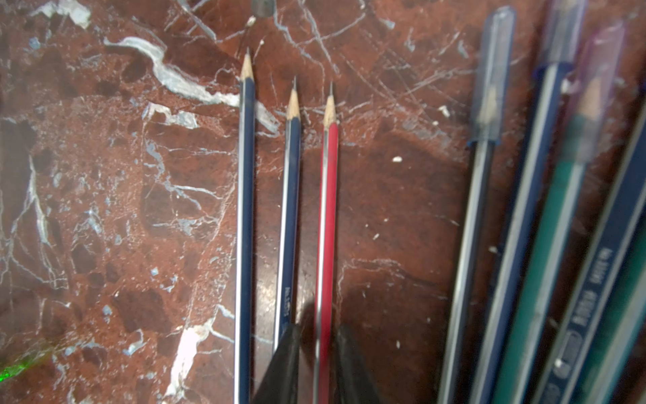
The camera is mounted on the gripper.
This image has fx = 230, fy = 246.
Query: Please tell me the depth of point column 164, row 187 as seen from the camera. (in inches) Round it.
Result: 5 inches
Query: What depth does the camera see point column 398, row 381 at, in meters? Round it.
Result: 0.09 meters
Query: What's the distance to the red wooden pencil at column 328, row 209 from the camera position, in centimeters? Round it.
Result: 10 centimeters
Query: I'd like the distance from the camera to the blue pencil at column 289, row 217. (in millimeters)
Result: 100 millimeters
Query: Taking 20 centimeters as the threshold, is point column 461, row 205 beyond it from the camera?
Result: no
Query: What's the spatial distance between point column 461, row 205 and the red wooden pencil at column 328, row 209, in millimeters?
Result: 52 millimeters
